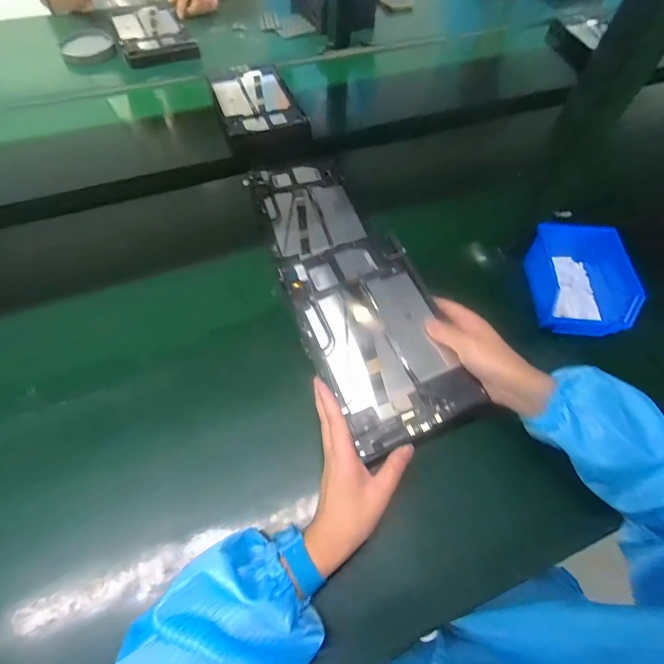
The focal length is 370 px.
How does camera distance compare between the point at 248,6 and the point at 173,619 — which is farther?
the point at 248,6

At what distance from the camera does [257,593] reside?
292mm

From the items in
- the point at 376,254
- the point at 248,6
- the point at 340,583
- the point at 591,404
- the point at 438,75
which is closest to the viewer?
the point at 591,404

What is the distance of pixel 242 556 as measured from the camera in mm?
326

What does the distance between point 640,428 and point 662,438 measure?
1.8 cm

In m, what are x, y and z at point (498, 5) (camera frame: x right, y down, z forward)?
(0.539, -1.059, 1.199)

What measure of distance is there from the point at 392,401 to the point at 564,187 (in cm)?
49.1

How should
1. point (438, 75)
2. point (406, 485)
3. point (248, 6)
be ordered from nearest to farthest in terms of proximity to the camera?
1. point (406, 485)
2. point (248, 6)
3. point (438, 75)

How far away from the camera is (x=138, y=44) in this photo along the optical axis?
0.803 meters

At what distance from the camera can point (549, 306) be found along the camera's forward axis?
18.66 inches

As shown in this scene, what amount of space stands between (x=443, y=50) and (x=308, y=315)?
4.892 ft

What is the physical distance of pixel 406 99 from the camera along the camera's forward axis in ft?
5.295

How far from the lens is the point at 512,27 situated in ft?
3.958

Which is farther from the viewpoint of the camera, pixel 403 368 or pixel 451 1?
pixel 451 1

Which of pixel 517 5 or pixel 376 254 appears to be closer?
pixel 376 254

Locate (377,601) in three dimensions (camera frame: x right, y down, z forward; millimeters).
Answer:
(45, 270, 369)

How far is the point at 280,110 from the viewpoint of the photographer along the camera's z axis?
708 millimetres

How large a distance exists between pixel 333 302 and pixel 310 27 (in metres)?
0.895

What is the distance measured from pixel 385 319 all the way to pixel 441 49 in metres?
1.475

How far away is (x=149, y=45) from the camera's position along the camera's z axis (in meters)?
0.802

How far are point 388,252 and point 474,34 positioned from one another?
4.391 ft

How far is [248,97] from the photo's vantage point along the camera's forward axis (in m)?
0.745

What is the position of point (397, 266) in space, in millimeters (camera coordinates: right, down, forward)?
(80, -80, 451)
